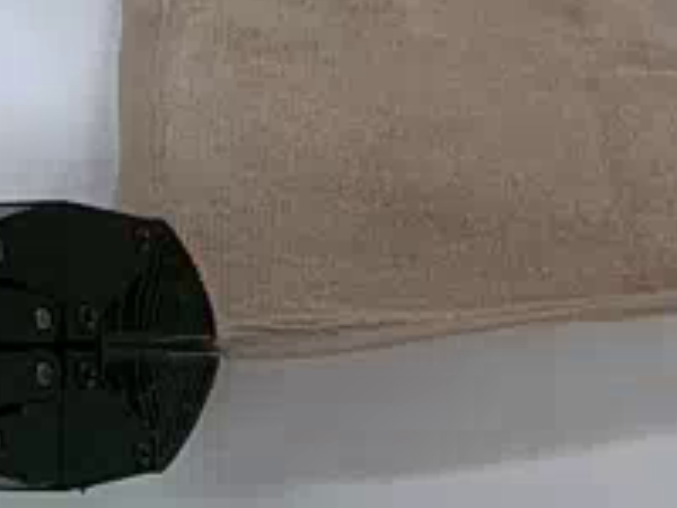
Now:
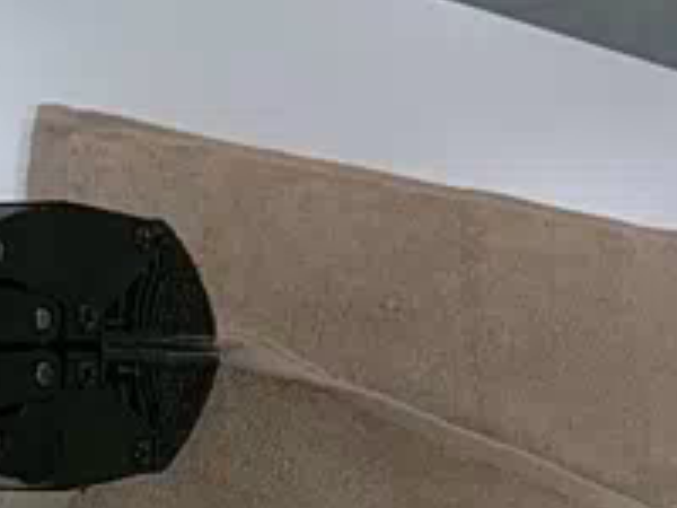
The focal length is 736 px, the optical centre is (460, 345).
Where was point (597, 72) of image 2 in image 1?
out of view
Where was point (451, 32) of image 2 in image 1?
out of view
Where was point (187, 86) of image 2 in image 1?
out of view
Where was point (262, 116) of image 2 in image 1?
out of view
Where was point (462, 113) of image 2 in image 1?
out of view
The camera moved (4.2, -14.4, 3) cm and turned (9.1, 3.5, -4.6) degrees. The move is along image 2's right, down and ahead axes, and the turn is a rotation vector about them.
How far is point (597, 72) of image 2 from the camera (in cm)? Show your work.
Same point in image 1: out of view, so can't triangulate
Estimated depth ≈ 51.7 cm
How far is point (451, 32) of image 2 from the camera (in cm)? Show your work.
Same point in image 1: out of view, so can't triangulate
Estimated depth ≈ 47.2 cm
